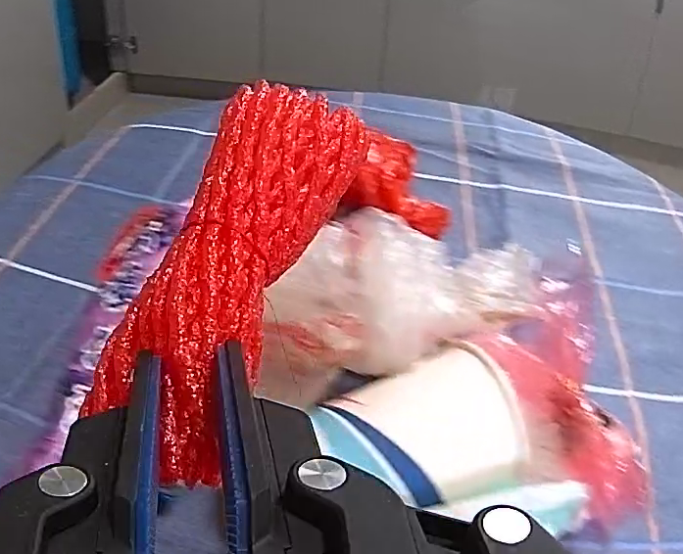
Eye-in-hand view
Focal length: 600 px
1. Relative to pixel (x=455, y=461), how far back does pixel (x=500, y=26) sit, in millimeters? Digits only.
1456
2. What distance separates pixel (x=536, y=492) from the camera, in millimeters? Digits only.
187
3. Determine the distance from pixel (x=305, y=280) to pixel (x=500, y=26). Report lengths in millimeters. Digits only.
1679
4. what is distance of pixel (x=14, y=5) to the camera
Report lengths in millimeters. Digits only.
1112
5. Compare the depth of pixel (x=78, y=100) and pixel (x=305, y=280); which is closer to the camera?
pixel (x=305, y=280)
